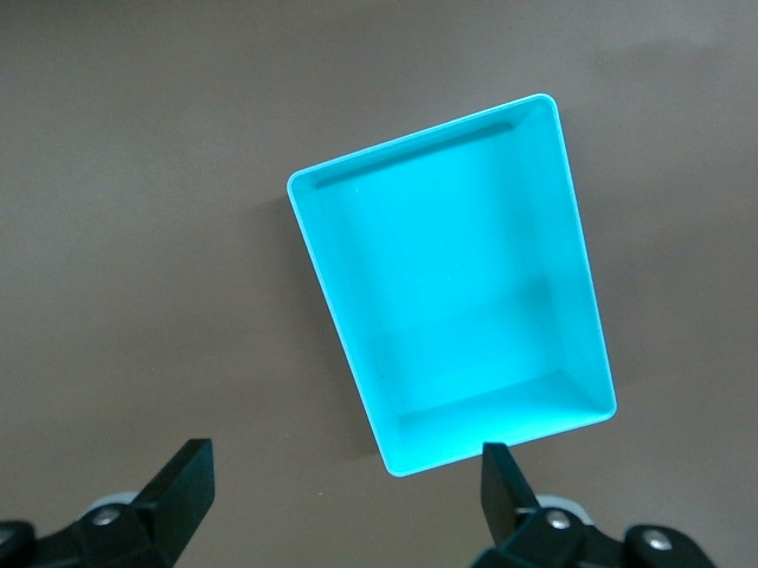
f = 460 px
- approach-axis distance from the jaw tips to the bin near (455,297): 37 cm
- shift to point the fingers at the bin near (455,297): 10 cm to the right; 0 cm up
